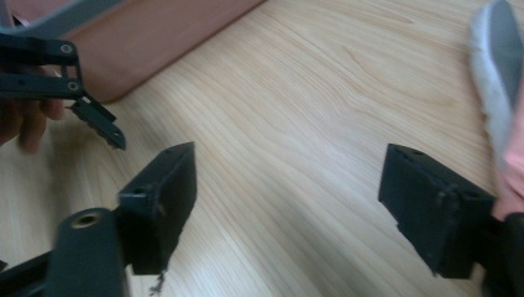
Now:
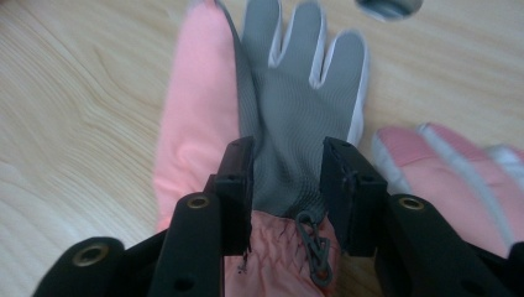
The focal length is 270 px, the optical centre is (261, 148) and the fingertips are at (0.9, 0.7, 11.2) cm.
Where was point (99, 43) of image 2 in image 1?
[348, 45]
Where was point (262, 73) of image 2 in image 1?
out of view
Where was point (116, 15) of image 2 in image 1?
[357, 22]
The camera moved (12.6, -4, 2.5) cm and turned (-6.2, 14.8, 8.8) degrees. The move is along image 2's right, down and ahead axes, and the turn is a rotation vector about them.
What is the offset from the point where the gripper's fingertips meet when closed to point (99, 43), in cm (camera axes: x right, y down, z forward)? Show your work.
Match in image 1: (348, 45)
Lens distortion: small
Corrected for the turn = (348, 45) rotated by (6.2, -14.8, -8.8) degrees = (259, 8)
Shift in x = 259 - 99 = 160 px
Pixels from centre = 259 - 261 = -2 px
Depth = (focal length · move right - pixels from centre · move ahead) / shift = (270 · 12.6 - (-2) · 2.5) / 160 = (3402 - (-5)) / 160 = 3407 / 160 = 21.3 cm
Right of the camera ≈ -13.0 cm
Down from the camera ≈ -8.3 cm
From the fingertips = (right, down, depth) - fingertips = (-13.0, -8.3, 21.3) - (0.9, 0.7, 11.2) = (-13.9, -9.0, 10.1) cm
Would the fingertips close on that exact spot? no
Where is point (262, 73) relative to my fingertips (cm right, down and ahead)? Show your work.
Match in image 1: out of view, so can't triangulate
Estimated depth ≈ 14.8 cm
Right of the camera = (x - centre x) · depth / focal length = (262 - 261) · 14.8 / 270 = 0.1 cm
Down from the camera = (y - centre y) · depth / focal length = (73 - 148) · 14.8 / 270 = -4.1 cm
From the fingertips = (right, down, depth) - fingertips = (0.1, -4.1, 14.8) - (0.9, 0.7, 11.2) = (-0.8, -4.8, 3.6) cm
Would the fingertips close on that exact spot? no
